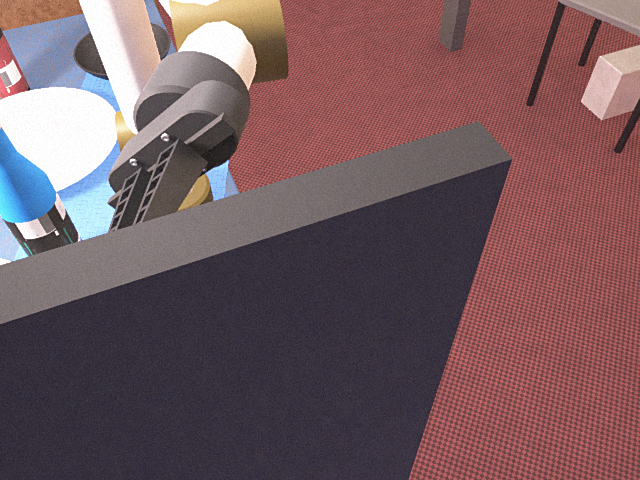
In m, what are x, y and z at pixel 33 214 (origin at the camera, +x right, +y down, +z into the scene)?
(-0.295, -0.026, 0.599)

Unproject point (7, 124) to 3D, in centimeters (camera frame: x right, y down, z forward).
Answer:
(-46.7, -17.3, 86.7)

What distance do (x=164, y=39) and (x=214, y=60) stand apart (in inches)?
26.20

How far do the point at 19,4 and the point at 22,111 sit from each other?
31.7 centimetres

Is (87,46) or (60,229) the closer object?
(60,229)

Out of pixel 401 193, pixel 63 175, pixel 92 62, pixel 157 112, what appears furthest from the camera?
pixel 92 62

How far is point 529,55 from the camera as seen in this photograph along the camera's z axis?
252.3 cm

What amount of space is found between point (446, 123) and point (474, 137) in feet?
7.044

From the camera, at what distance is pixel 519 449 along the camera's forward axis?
1460mm

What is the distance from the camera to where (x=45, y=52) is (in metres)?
1.004

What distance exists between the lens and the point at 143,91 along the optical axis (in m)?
0.358

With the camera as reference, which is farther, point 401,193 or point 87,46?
point 87,46

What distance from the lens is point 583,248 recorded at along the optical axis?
1.855 metres

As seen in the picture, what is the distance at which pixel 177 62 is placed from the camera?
36.4cm

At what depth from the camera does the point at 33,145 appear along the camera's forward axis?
2.765ft

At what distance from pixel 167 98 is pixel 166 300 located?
217 millimetres

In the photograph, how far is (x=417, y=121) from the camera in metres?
2.261

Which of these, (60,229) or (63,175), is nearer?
(60,229)

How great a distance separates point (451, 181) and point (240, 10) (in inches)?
11.39

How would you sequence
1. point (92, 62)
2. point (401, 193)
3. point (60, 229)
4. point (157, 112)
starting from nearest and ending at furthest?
point (401, 193) < point (157, 112) < point (60, 229) < point (92, 62)

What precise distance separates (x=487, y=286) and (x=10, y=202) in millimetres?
1456

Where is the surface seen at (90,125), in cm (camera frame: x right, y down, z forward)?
(-34.1, -17.0, 86.3)

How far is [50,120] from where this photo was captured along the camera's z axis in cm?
87.8
